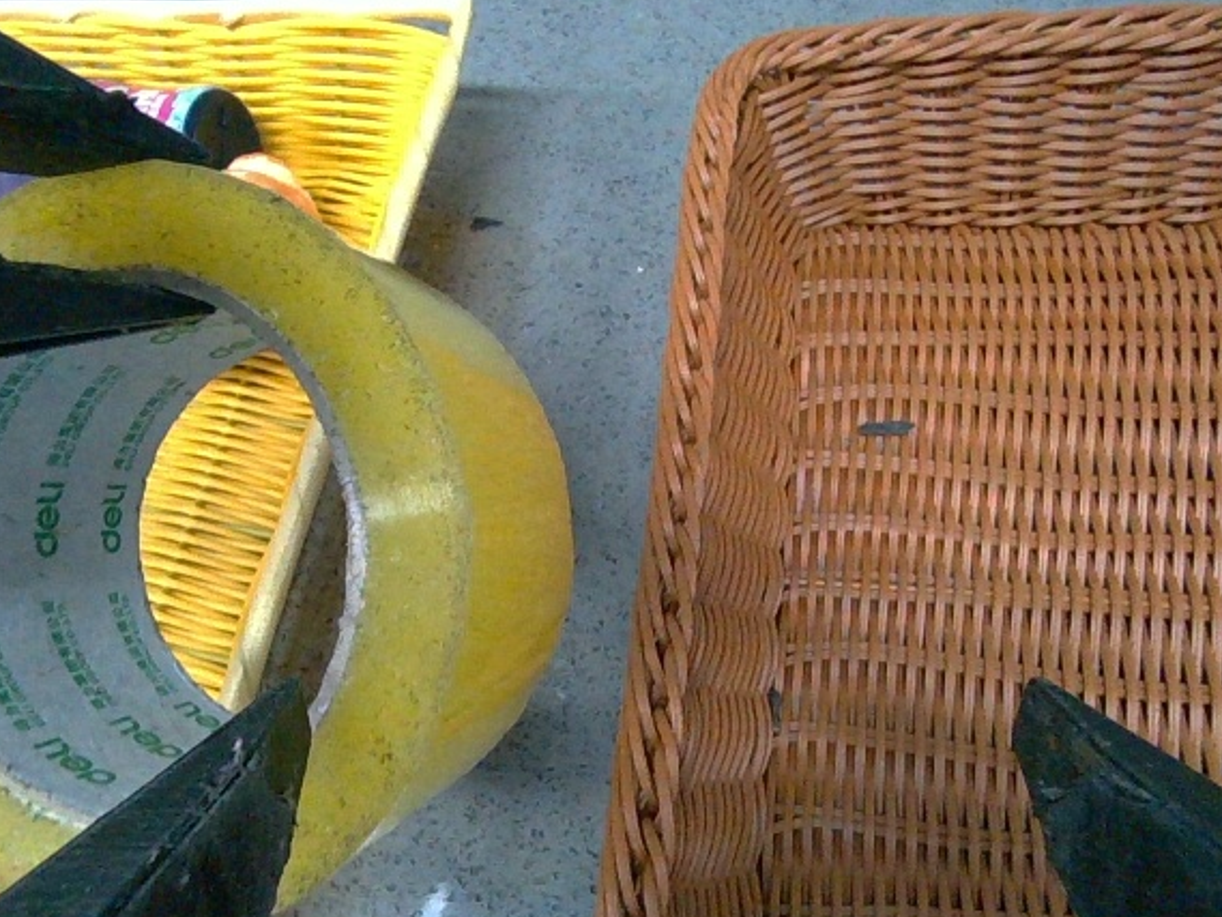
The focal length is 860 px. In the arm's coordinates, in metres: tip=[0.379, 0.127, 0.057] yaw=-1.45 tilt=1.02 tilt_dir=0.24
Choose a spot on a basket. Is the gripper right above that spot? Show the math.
Basket: pixel (958, 471)
Where the gripper would land: (693, 822)
Gap right in the picture ≈ 0.082 m
Gap up in the picture ≈ 0.104 m
Picture right, in the arm's axes = (cos(yaw), sin(yaw)) = (cos(-1.45), sin(-1.45)) = (0.121, -0.993)
Picture up, in the arm's axes = (-sin(yaw), cos(yaw)) = (0.993, 0.121)
Move = gap right × picture right + gap up × picture up = 0.082 × (0.121, -0.993) + 0.104 × (0.993, 0.121) = (0.113, -0.069) m
New position = tip + move = (0.379, 0.127) + (0.113, -0.069) = (0.492, 0.058) m
Distance to move = √(0.113² + (-0.069)²) = 0.132 m
Lined up (within 0.02 m)? 0.132 ≥ 0.02, so no
